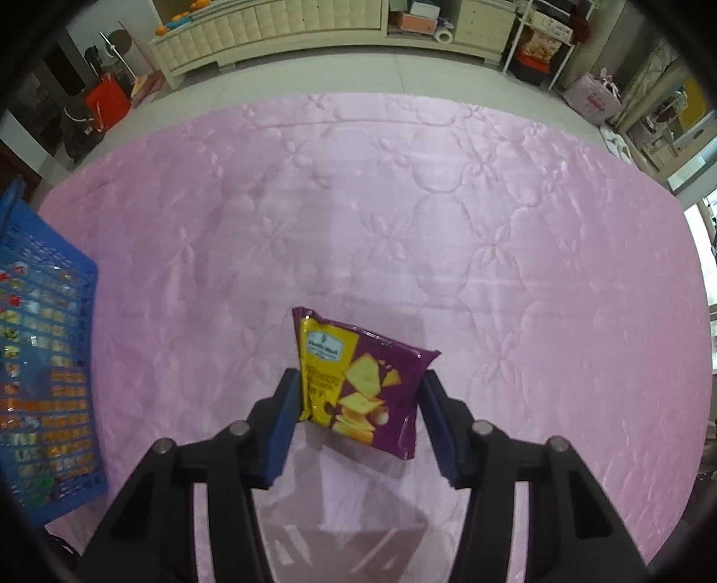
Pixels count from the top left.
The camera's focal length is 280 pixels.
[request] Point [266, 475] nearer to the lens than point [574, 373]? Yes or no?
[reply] Yes.
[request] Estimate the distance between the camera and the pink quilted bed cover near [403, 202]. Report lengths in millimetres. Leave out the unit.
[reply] 189
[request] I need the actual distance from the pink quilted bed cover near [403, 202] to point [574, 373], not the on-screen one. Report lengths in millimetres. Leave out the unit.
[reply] 188
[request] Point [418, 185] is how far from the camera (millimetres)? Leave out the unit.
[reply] 193
